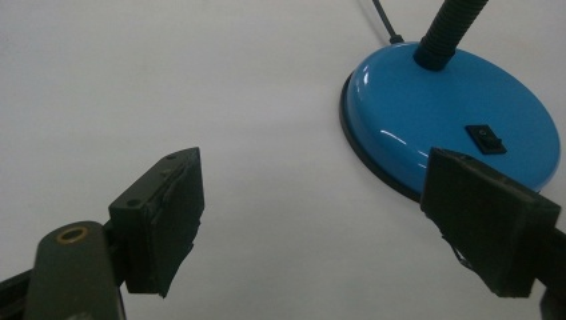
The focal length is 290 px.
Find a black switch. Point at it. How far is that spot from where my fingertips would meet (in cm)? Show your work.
Where the fingertips would meet: at (309, 165), depth ≈ 11.2 cm
Black switch: at (487, 143), depth ≈ 16.4 cm
Ahead = object depth − fingertip depth = 16.4 − 11.2 = 5.2 cm
Right of the fingertips ≈ 10.7 cm
Down from the fingertips ≈ -1.2 cm
Straight-line distance = √(ahead² + right² + down²) = √(5.2² + 10.7² + (-1.2)²) = 12.0 cm
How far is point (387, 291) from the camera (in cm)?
14.0
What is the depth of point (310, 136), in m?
0.190
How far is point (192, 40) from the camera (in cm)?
23.4
